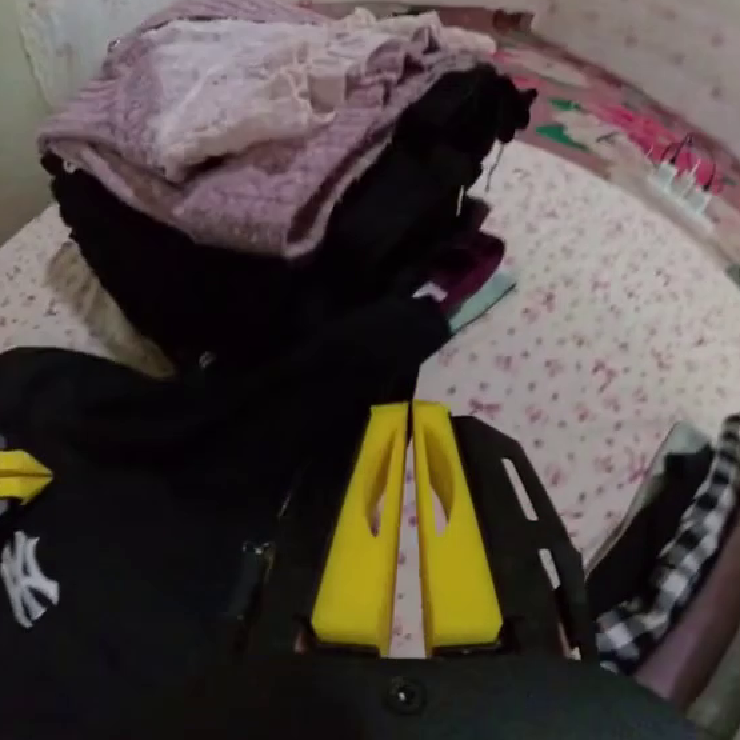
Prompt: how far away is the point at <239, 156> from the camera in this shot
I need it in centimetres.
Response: 16.7 cm from the camera.

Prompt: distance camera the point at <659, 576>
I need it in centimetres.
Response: About 19.6 cm from the camera.

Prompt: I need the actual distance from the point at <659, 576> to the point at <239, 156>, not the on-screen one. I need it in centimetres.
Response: Just about 38.0 cm.

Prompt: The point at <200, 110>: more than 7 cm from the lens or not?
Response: Yes

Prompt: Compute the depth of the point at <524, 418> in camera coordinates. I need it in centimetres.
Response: Roughly 32.5 cm.

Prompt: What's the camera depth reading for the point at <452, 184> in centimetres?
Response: The point at <452, 184> sits about 24.1 cm away.

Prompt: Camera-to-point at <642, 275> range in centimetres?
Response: It's 44.5 cm away.

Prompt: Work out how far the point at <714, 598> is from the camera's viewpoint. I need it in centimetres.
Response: Roughly 15.2 cm.

